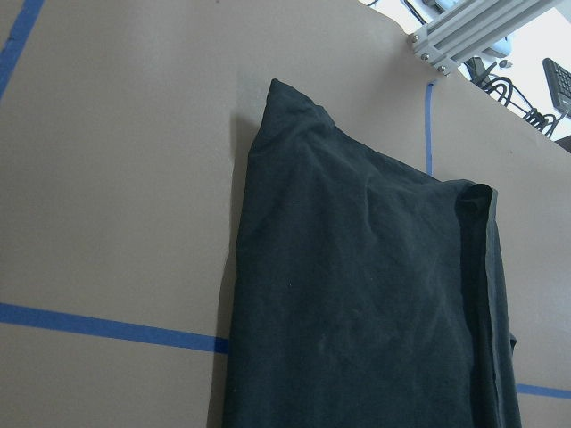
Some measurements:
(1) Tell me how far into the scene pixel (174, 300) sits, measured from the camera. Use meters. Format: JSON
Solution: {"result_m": 0.276}
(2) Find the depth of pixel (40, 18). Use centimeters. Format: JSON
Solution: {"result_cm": 27.6}
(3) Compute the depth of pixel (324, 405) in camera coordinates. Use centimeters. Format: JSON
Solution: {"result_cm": 31.2}
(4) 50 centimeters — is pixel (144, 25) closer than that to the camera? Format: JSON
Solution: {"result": true}
